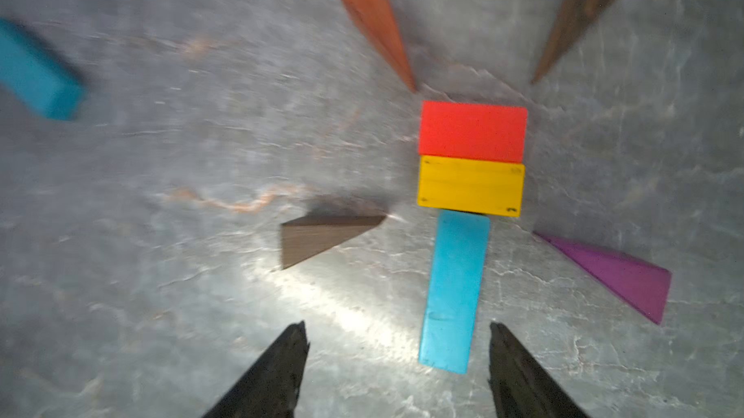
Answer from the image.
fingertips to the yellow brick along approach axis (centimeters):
8
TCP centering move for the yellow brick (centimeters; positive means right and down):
(4, -2)
